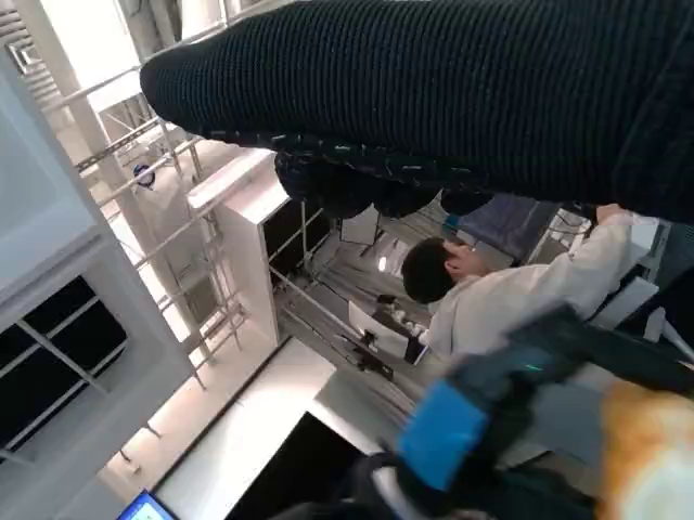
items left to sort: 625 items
1. Find the distance between the point @ (455, 98) and the camera.
7.4 centimetres.
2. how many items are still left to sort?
there are 625 items left to sort.
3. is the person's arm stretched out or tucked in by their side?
the person's arm is stretched out.
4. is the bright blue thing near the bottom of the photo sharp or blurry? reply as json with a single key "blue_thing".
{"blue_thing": "blurry"}
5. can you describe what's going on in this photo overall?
it's a tilted view of an indoor workspace with white structures, metal rails and a cluttered floor. a dark-haired person in a light top is reaching out an arm on the right. a big black ribbed shape fills much of the top, and there are blurry blue and orange things close to the camera at the bottom.
